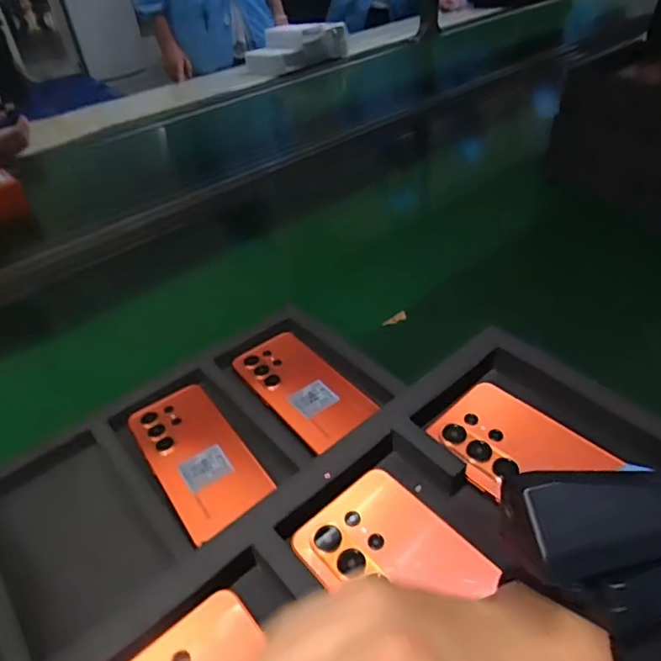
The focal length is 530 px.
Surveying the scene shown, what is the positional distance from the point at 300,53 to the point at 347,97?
37.4cm

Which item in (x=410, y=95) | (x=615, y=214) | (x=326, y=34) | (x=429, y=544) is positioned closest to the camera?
(x=429, y=544)

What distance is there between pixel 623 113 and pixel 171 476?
942 mm

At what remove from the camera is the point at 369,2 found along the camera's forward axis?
2.013m

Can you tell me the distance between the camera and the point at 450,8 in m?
1.951

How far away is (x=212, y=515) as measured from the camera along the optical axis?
1.401 ft

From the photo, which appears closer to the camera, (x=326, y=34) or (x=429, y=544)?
(x=429, y=544)

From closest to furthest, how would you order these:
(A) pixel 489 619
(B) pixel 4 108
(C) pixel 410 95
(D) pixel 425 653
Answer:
(D) pixel 425 653 < (A) pixel 489 619 < (C) pixel 410 95 < (B) pixel 4 108

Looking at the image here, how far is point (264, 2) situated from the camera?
165.6 centimetres

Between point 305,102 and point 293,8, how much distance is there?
625 millimetres

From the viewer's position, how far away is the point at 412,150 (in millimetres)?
2003

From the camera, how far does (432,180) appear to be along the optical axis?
206.7cm

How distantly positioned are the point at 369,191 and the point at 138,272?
1.016m

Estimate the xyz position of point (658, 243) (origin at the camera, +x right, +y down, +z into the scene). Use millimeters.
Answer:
(569, -151, 916)

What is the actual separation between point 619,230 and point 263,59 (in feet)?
3.444

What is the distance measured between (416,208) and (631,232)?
1308 mm

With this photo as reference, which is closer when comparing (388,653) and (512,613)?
(388,653)

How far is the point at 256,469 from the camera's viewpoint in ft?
1.498

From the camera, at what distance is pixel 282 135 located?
5.806 feet

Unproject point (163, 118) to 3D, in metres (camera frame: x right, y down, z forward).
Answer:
(-0.403, -0.513, 1.274)

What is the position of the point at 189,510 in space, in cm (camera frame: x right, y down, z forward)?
(-11.6, 14.7, 43.2)

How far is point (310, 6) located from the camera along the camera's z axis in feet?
6.660

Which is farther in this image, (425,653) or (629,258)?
(629,258)
